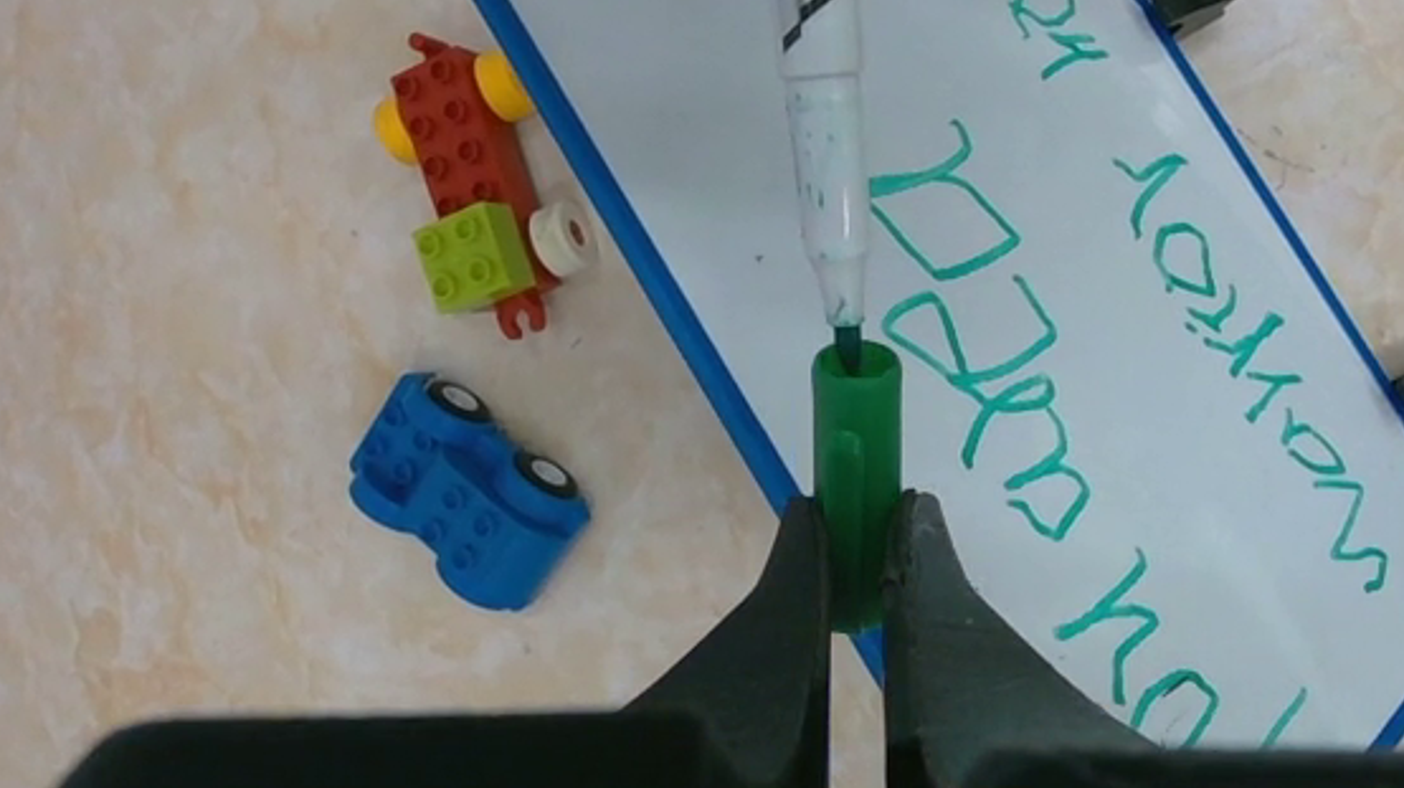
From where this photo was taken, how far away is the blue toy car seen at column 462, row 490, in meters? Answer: 0.410 meters
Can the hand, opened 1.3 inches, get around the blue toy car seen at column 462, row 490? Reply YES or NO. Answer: NO
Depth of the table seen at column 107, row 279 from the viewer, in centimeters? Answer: 48.9 centimeters
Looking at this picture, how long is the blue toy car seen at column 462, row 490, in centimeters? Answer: 9.6 centimeters
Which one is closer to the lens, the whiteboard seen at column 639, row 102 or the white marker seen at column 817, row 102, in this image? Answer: the white marker
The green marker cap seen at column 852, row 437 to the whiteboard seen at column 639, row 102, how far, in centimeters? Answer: 13.7 centimeters
